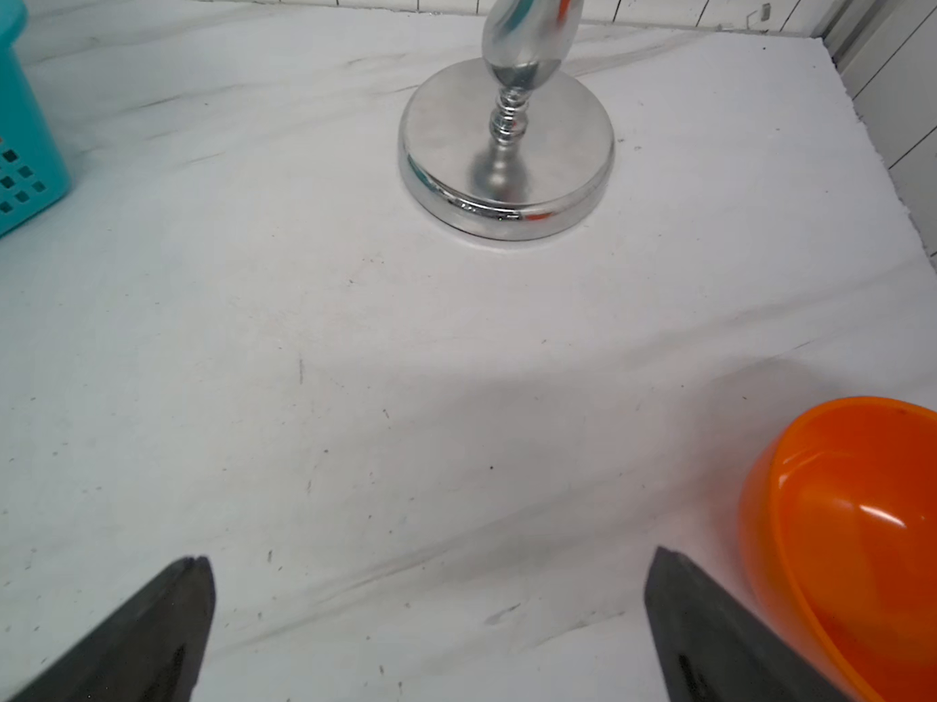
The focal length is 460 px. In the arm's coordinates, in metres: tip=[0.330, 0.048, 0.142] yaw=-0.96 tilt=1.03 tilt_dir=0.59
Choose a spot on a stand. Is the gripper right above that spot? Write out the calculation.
Stand: pixel (507, 151)
Where the gripper would land: (418, 610)
Error right in the picture ≈ 0.053 m
Error up in the picture ≈ 0.238 m
Picture right, in the arm's axes = (cos(yaw), sin(yaw)) = (cos(-0.96), sin(-0.96)) = (0.574, -0.819)
Picture up, in the arm's axes = (-sin(yaw), cos(yaw)) = (0.819, 0.574)
Move = error right * picture right + error up * picture up = 0.053 * (0.574, -0.819) + 0.238 * (0.819, 0.574) = (0.225, 0.093) m
New position = tip + move = (0.330, 0.048) + (0.225, 0.093) = (0.555, 0.141) m
Distance to move = sqrt(0.225^2 + 0.093^2) = 0.243 m
Lined up (within 0.02 m)? 0.243 >= 0.02, so no
